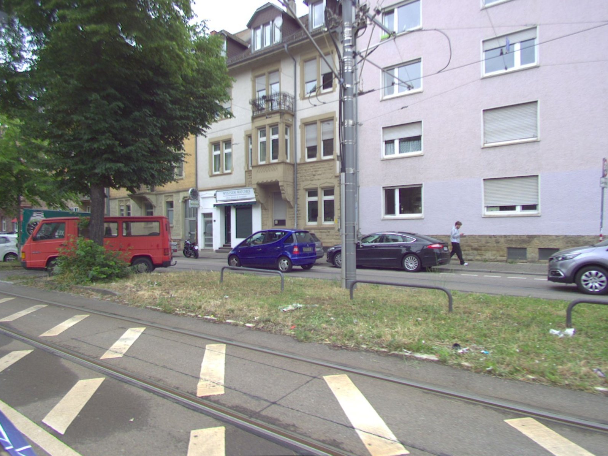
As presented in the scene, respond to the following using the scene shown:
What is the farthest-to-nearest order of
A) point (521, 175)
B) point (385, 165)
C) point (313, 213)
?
point (313, 213)
point (385, 165)
point (521, 175)

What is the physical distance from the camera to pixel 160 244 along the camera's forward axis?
41.1 feet

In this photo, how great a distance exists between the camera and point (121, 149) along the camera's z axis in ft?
32.4

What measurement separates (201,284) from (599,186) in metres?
14.5

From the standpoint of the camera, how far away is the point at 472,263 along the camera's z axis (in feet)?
52.8

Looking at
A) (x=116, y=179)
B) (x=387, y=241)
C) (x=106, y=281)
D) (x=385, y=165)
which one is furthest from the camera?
(x=385, y=165)

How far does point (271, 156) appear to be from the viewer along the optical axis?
71.4ft

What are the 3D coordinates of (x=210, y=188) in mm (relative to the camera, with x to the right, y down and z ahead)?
(-6418, -2637, 25802)

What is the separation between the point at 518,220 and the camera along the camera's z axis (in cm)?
1562

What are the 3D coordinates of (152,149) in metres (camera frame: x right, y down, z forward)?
(-4.51, -2.26, 11.10)

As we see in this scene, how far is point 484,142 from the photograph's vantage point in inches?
645

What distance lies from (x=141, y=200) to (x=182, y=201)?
5106mm

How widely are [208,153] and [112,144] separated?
1611cm

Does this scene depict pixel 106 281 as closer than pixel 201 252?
Yes

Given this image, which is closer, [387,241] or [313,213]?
[387,241]

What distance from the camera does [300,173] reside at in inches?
851

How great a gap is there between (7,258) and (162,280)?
13.9 metres

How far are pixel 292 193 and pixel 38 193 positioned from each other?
12223 mm

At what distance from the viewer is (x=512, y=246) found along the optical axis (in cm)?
1574

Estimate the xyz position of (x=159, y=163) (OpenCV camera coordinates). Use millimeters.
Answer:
(-4325, -1872, 11218)

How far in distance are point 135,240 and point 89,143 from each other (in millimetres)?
3420

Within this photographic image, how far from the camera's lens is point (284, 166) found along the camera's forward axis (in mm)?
21174

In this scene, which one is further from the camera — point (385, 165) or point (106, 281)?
point (385, 165)
